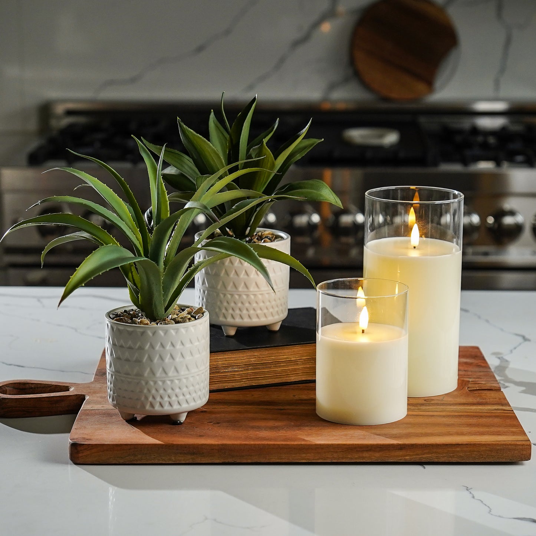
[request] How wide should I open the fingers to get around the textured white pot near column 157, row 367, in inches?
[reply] About 3.5 inches.
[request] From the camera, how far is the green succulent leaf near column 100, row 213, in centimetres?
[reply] About 100.7 centimetres.
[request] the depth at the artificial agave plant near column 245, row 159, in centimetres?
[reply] About 115.4 centimetres.
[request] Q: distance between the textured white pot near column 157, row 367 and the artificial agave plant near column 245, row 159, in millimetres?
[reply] About 250 millimetres.
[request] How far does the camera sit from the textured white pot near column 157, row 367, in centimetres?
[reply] About 101.5 centimetres.
